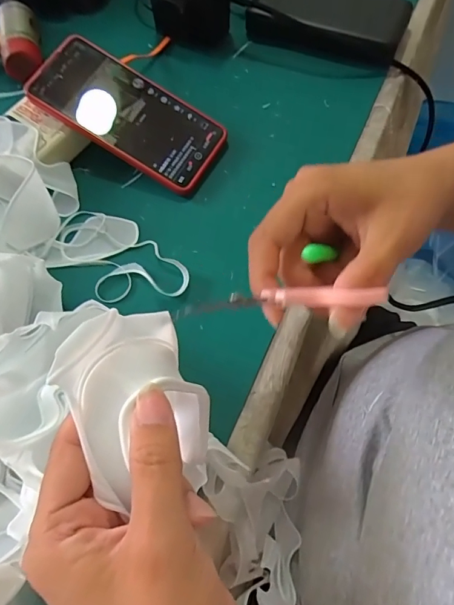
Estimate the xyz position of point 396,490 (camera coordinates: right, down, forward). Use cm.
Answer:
(8.6, 9.6, 21.6)

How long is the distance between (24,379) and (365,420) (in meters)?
0.247

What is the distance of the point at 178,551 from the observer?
151 mm

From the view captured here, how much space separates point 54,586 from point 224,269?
0.243 metres

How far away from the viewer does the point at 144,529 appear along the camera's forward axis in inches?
5.99

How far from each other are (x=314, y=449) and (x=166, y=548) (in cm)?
19.9

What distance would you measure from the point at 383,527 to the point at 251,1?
0.445m

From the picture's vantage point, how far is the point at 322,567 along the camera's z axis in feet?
0.920

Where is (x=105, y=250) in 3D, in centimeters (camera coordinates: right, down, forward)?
(-10.3, -4.4, 36.0)

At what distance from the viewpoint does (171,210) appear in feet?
1.232

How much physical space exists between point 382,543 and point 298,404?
15.0cm

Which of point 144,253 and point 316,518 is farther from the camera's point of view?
point 144,253

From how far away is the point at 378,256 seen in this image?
206mm

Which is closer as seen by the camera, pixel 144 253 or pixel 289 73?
pixel 144 253

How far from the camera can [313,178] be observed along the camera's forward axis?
22.0cm

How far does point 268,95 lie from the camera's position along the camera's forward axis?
416 mm

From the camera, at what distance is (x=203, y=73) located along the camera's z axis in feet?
1.428

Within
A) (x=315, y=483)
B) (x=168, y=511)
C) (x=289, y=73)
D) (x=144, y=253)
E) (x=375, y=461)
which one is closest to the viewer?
(x=168, y=511)

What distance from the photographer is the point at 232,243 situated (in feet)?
1.187

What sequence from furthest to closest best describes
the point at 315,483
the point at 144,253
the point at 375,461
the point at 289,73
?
the point at 289,73, the point at 144,253, the point at 315,483, the point at 375,461

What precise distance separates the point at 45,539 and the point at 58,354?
2.78 inches

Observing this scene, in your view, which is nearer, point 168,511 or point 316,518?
point 168,511

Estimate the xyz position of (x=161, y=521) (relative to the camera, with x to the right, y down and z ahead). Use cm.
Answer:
(-2.4, 7.9, 15.4)
